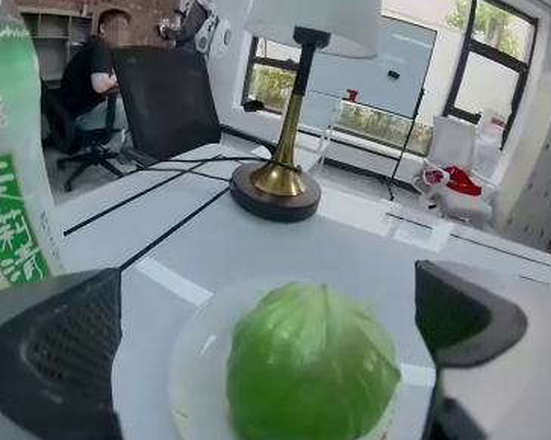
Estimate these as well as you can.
The spot at column 193, row 112 — depth? -> Close to 81.8 cm.
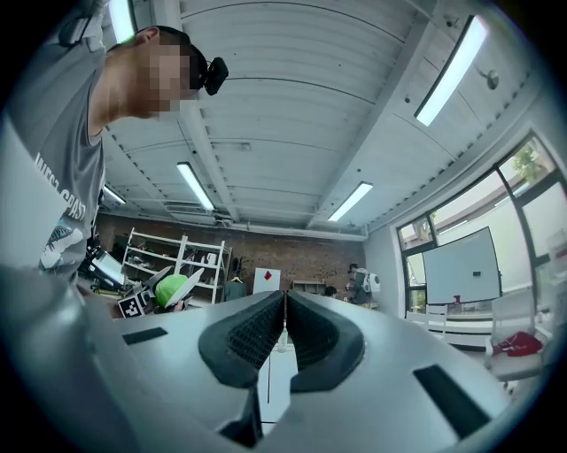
The spot at column 327, row 210 — depth? -> Close to 297.4 cm.
